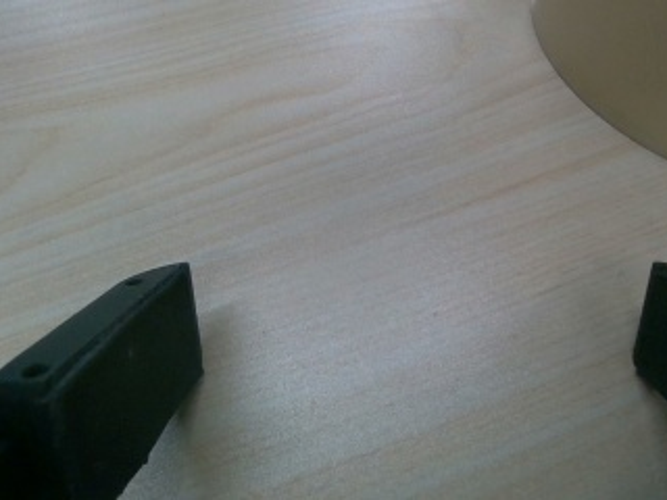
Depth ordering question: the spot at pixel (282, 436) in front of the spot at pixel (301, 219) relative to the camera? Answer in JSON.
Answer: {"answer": true}
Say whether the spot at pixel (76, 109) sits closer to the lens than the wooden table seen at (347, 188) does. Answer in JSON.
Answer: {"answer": false}
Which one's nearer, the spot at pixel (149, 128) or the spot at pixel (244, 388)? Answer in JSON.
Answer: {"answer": "spot at pixel (244, 388)"}
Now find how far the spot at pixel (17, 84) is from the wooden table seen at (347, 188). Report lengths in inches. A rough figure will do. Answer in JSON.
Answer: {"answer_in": 5}
